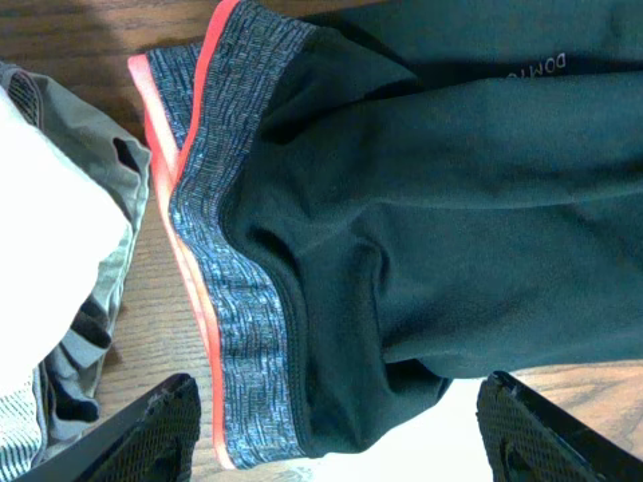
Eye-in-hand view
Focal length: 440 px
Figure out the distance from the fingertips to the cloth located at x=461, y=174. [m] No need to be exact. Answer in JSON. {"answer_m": 0.14}
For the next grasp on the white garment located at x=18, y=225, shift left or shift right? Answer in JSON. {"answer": "left"}
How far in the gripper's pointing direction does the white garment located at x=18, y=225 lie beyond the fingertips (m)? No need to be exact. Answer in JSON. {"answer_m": 0.05}
